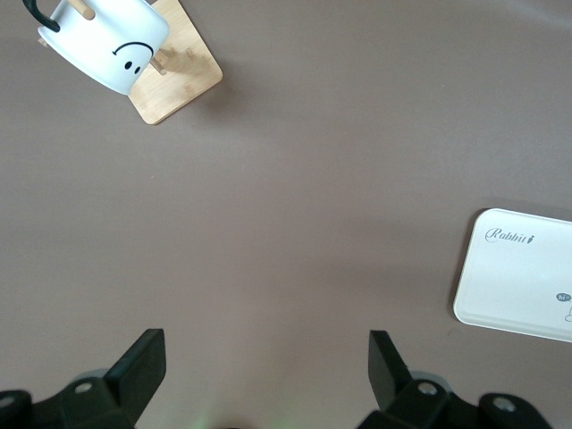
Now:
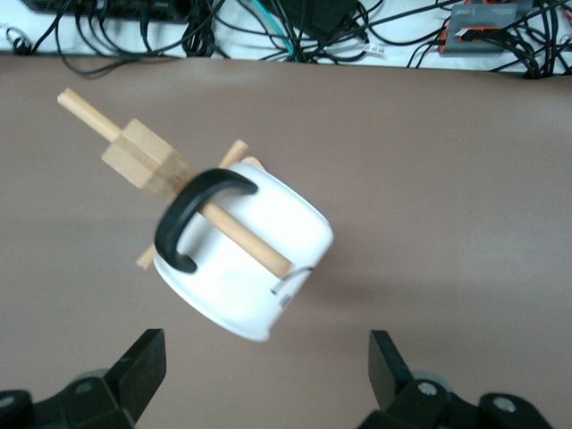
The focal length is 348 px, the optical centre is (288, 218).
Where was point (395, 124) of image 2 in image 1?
out of view
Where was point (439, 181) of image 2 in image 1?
[332, 30]
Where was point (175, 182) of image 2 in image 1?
out of view
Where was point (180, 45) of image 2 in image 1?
out of view
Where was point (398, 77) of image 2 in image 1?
out of view
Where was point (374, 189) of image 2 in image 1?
[275, 33]
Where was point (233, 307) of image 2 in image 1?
[86, 58]
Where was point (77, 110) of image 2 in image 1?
out of view
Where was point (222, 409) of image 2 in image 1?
[146, 199]
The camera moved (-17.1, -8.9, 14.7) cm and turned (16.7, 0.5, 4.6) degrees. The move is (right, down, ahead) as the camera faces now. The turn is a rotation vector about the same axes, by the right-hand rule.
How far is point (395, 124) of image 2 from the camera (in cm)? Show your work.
In image 1: out of view, so can't triangulate
Depth by eye ≈ 52.1 cm
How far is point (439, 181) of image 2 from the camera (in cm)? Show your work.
In image 1: (332, 30)
Lens distortion: small
Corrected for the turn = (332, 30) rotated by (-16.7, -0.5, -4.6) degrees = (315, 144)
Parallax in x = 315 − 439 = -124 px
Pixels from centre = 315 − 288 = 27 px
Depth = (focal length × move right − pixels from centre × move ahead) ÷ parallax = (348 × (-17.1) − 27 × 14.7) ÷ (-124) = (-5950.8 − 396.9) ÷ (-124) = -6347.7 ÷ (-124) = 51.2 cm
